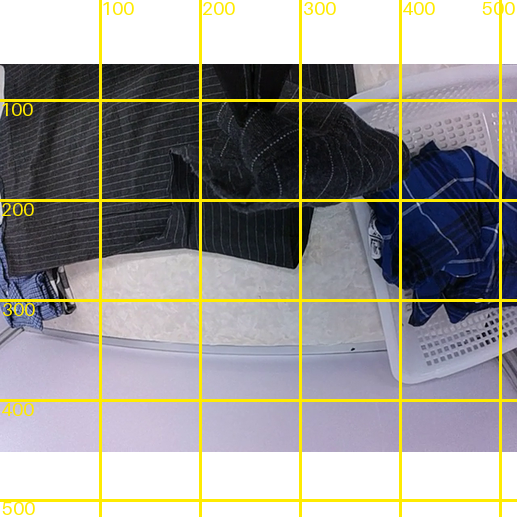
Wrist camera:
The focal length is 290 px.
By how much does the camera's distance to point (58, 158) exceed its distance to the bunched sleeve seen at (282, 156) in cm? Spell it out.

thirty centimetres

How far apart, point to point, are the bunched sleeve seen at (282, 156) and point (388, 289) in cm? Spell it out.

twenty-four centimetres

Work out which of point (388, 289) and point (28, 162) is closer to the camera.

point (388, 289)

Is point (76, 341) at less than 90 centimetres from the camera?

yep

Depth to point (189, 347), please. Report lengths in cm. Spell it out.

forty-nine centimetres

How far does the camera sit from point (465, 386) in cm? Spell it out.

thirty-one centimetres

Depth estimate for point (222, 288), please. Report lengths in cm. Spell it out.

forty-three centimetres

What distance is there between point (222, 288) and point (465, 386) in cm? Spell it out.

forty centimetres

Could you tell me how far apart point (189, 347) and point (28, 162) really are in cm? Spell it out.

forty-six centimetres

